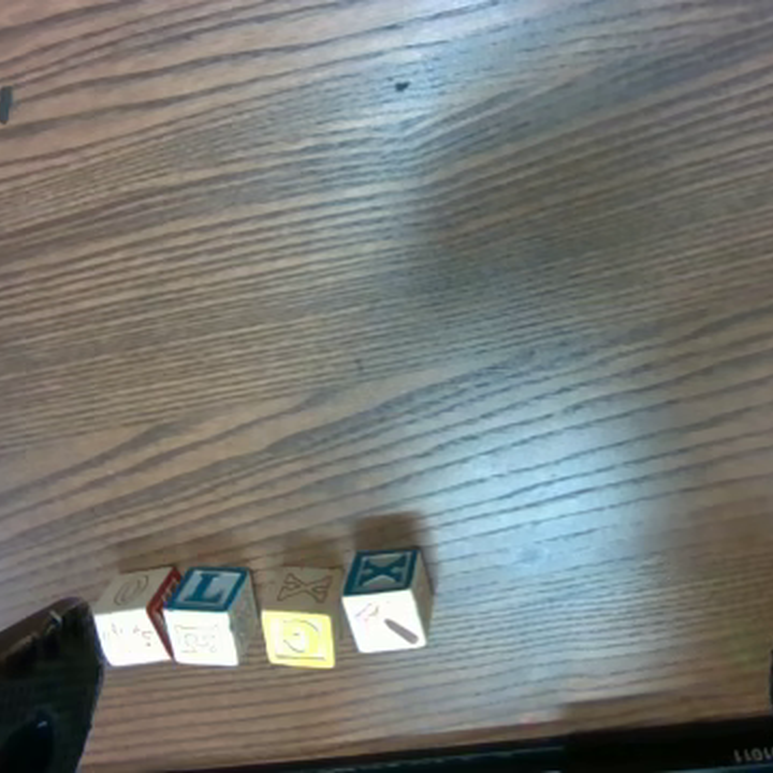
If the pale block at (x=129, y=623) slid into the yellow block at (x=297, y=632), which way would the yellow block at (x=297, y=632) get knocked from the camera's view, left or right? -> right
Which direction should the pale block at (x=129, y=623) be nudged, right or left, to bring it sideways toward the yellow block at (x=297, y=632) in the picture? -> right
